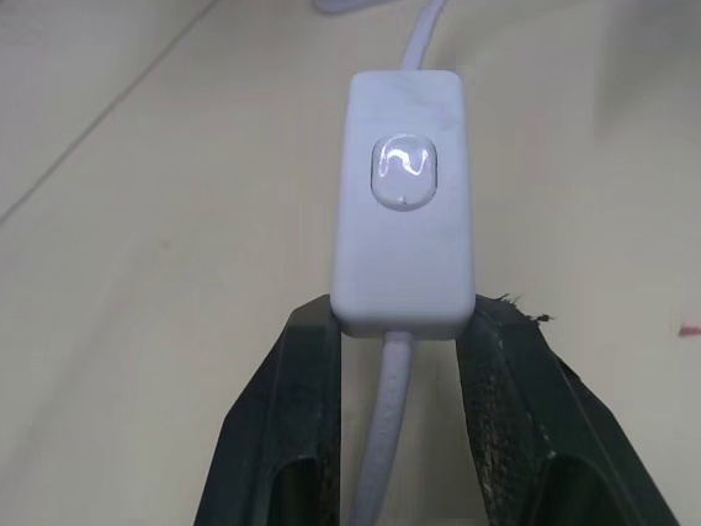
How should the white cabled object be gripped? Hold it gently by the sides of its casing, without pressing the button or pulling on the cord.
Depth reading at the switch at [402, 207]? Give it in metres. No need to be exact. 0.09
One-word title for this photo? Switch
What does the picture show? A white inline cord switch with a rounded button sits between two dark gripper fingers above a pale surface.
